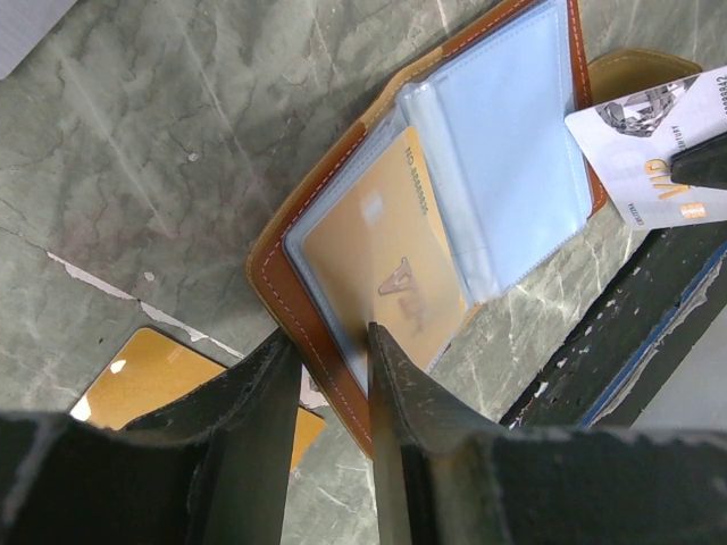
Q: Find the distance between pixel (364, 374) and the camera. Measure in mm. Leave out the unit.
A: 154
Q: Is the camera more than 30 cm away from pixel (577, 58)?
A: no
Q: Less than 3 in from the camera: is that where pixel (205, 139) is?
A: no
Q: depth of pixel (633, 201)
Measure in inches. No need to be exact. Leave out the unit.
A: 9
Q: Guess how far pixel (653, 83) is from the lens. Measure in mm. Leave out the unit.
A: 187
